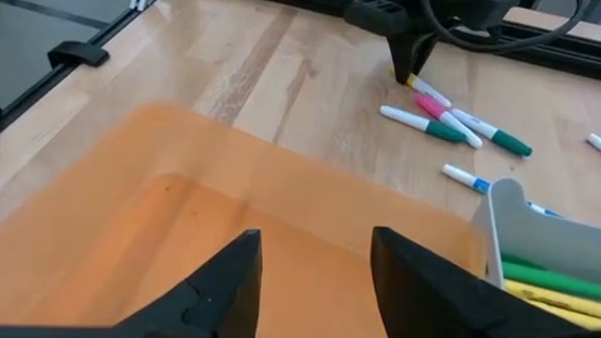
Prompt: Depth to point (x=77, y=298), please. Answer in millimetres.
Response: 252 mm.

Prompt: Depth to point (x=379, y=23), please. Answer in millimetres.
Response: 393 mm.

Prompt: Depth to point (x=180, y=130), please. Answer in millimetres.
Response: 335 mm.

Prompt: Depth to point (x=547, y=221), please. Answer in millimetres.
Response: 307 mm.

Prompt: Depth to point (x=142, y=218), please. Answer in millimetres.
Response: 302 mm.

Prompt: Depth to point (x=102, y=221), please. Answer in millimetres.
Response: 293 mm.

